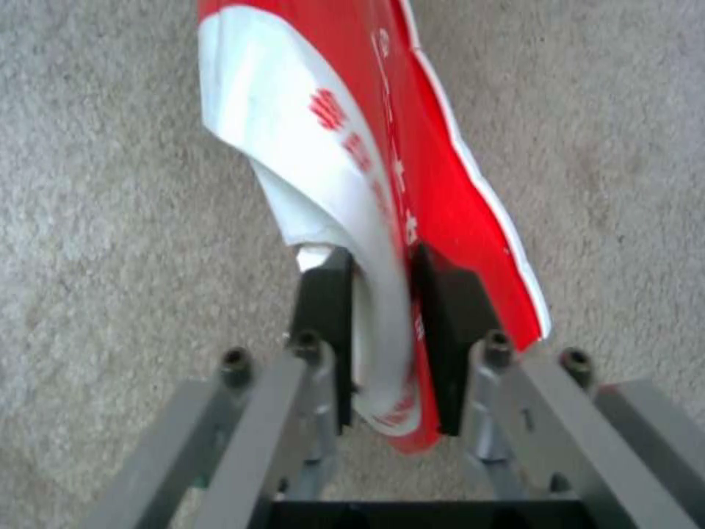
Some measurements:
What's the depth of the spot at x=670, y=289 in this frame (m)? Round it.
The distance from the camera to the spot at x=670, y=289 is 0.17 meters.
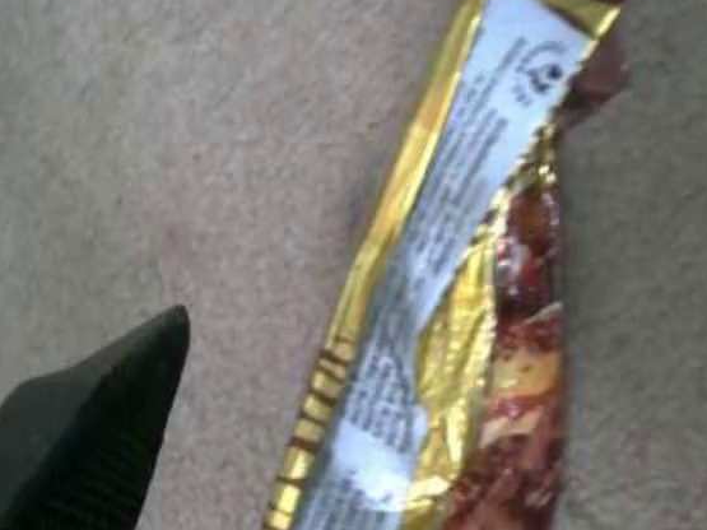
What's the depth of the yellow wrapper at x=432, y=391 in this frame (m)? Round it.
The distance from the camera to the yellow wrapper at x=432, y=391 is 0.16 meters.
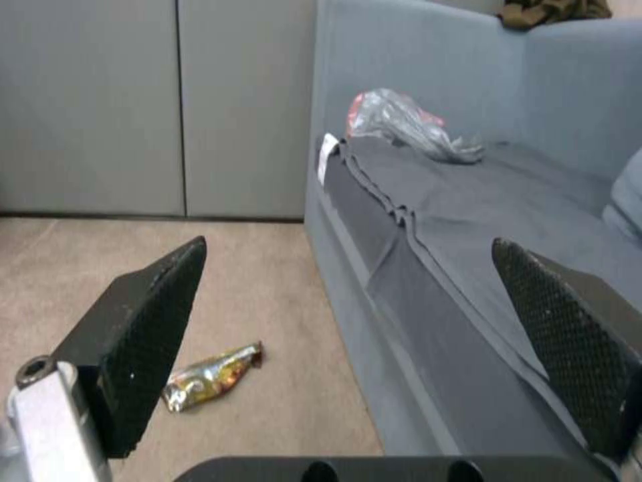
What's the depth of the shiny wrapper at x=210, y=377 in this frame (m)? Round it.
The distance from the camera to the shiny wrapper at x=210, y=377 is 0.64 meters.
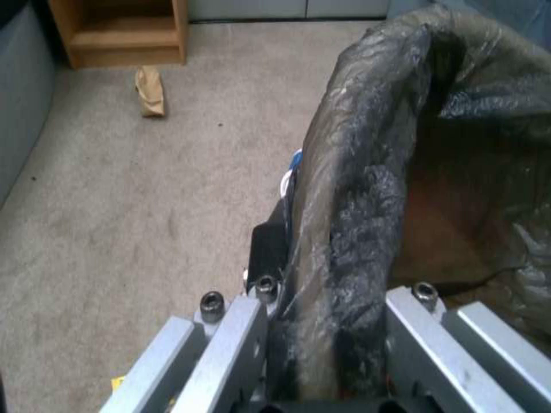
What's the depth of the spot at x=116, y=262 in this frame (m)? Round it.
The distance from the camera to the spot at x=116, y=262 is 0.64 meters.
